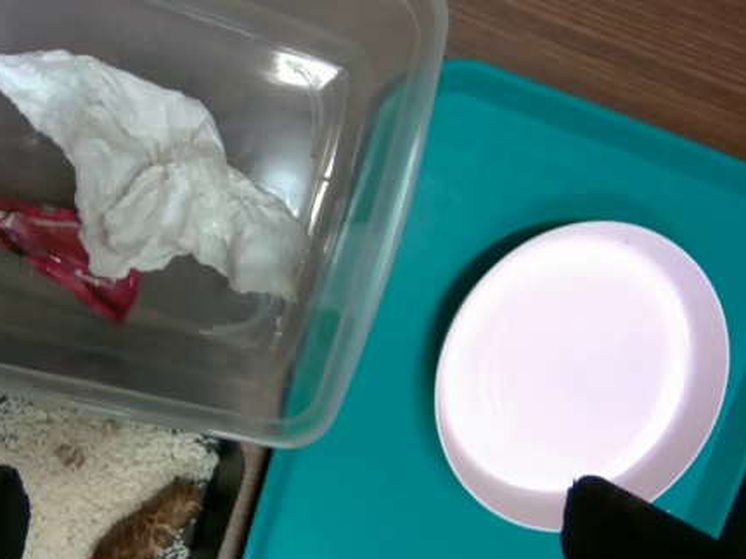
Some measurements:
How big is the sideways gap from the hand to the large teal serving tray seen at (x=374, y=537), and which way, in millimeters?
48 millimetres right
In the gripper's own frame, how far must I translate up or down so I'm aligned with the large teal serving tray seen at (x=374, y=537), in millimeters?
212 millimetres down
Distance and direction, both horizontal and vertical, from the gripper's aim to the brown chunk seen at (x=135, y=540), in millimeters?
87 millimetres left, 178 millimetres down
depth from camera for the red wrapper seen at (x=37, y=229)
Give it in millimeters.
256 millimetres
